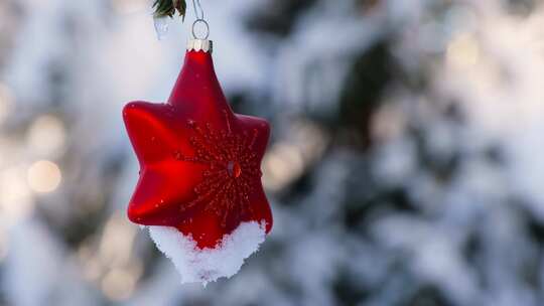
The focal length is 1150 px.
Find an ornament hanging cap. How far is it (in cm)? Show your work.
Pixel: (200, 39)
Edges: (199, 18), (199, 50)
Span in pixels = 50 - 18 = 32 px
Real span: about 1.4 cm
Depth = focal length * real span / span in pixels = 1150 * 1.4 / 32 = 50.3 cm
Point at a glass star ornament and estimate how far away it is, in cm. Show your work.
Pixel: (199, 174)
Edges: (189, 41), (214, 279)
Span in pixels = sqrt((214 - 189)^2 + (279 - 41)^2) = 239 px
Real span: about 10.1 cm
Depth = focal length * real span / span in pixels = 1150 * 10.1 / 239 = 48.6 cm
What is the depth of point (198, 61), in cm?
50.1
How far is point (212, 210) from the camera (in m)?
0.486
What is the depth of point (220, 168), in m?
0.486
